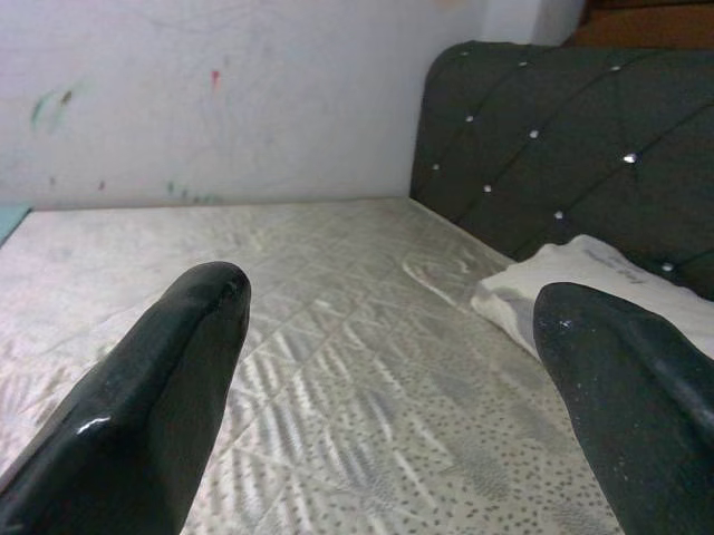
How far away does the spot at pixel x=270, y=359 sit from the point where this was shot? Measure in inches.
30.3 inches.
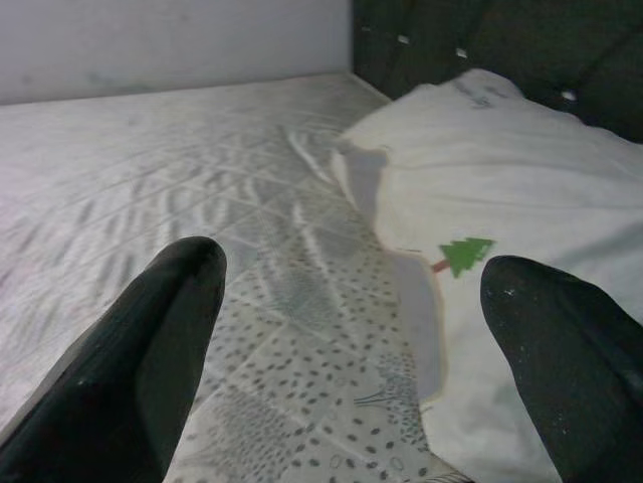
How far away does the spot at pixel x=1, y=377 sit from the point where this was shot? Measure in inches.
16.1 inches.
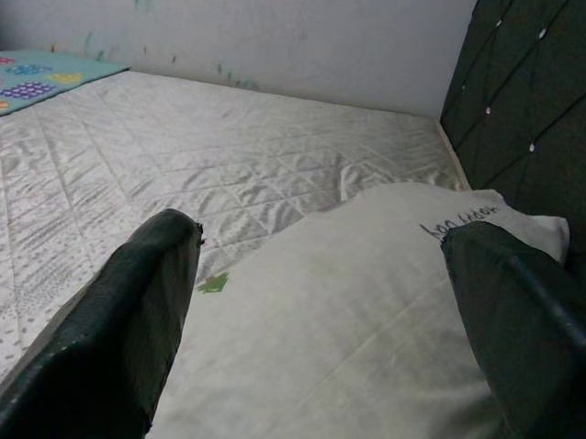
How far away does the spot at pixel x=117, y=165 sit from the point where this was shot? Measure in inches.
32.8 inches.
